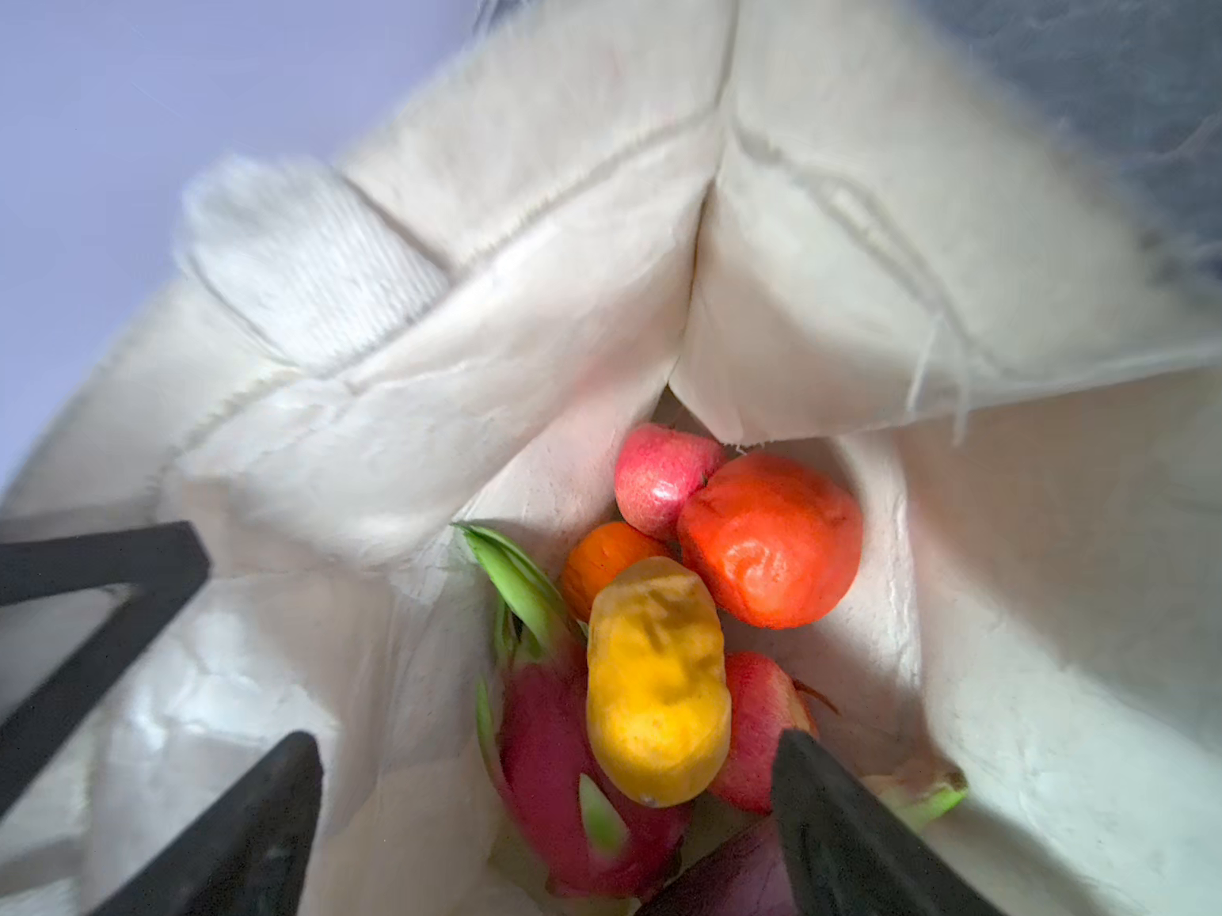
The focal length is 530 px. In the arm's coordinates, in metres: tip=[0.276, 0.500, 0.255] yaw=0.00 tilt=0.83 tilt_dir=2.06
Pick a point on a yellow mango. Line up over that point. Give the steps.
Yellow mango: pixel (656, 683)
Going straight down, the gripper lands at: (681, 678)
Offset right in the image: about -0.008 m
Offset up in the image: about -0.002 m
Image right, in the arm's axes = (cos(yaw), sin(yaw)) = (cos(0.00), sin(0.00)) = (1.000, 0.000)
Image up, in the arm's axes = (-sin(yaw), cos(yaw)) = (0.000, 1.000)
Move = offset right * image right + offset up * image up = -0.008 * (1.000, 0.000) + (-0.002) * (0.000, 1.000) = (-0.008, -0.002) m
Goal = tip + move = (0.276, 0.500) + (-0.008, -0.002) = (0.268, 0.498) m
Distance to move = sqrt((-0.008)^2 + (-0.002)^2) = 0.008 m
Lined up already (within 0.02 m)? 0.008 < 0.02, so yes
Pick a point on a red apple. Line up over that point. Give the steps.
Red apple: pixel (660, 481)
Going straight down, the gripper lands at: (681, 678)
Offset right in the image: about -0.013 m
Offset up in the image: about 0.075 m
Image right, in the arm's axes = (cos(yaw), sin(yaw)) = (cos(0.00), sin(0.00)) = (1.000, 0.000)
Image up, in the arm's axes = (-sin(yaw), cos(yaw)) = (0.000, 1.000)
Move = offset right * image right + offset up * image up = -0.013 * (1.000, 0.000) + 0.075 * (0.000, 1.000) = (-0.013, 0.075) m
Goal = tip + move = (0.276, 0.500) + (-0.013, 0.075) = (0.263, 0.575) m
Distance to move = sqrt((-0.013)^2 + 0.075^2) = 0.076 m
Lined up already (within 0.02 m)? 0.076 >= 0.02, so no
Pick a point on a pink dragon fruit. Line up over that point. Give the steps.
Pink dragon fruit: pixel (550, 790)
Going straight down, the gripper lands at: (681, 678)
Offset right in the image: about -0.069 m
Offset up in the image: about -0.052 m
Image right, in the arm's axes = (cos(yaw), sin(yaw)) = (cos(0.00), sin(0.00)) = (1.000, 0.000)
Image up, in the arm's axes = (-sin(yaw), cos(yaw)) = (0.000, 1.000)
Move = offset right * image right + offset up * image up = -0.069 * (1.000, 0.000) + (-0.052) * (0.000, 1.000) = (-0.069, -0.052) m
Goal = tip + move = (0.276, 0.500) + (-0.069, -0.052) = (0.207, 0.448) m
Distance to move = sqrt((-0.069)^2 + (-0.052)^2) = 0.086 m
Lined up already (within 0.02 m)? 0.086 >= 0.02, so no
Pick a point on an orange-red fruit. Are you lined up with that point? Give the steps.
Orange-red fruit: pixel (767, 539)
Going straight down, the gripper lands at: (681, 678)
Offset right in the image: about 0.031 m
Offset up in the image: about 0.047 m
Image right, in the arm's axes = (cos(yaw), sin(yaw)) = (cos(0.00), sin(0.00)) = (1.000, 0.000)
Image up, in the arm's axes = (-sin(yaw), cos(yaw)) = (0.000, 1.000)
Move = offset right * image right + offset up * image up = 0.031 * (1.000, 0.000) + 0.047 * (0.000, 1.000) = (0.031, 0.047) m
Goal = tip + move = (0.276, 0.500) + (0.031, 0.047) = (0.307, 0.547) m
Distance to move = sqrt(0.031^2 + 0.047^2) = 0.056 m
Lined up (within 0.02 m)? 0.056 >= 0.02, so no
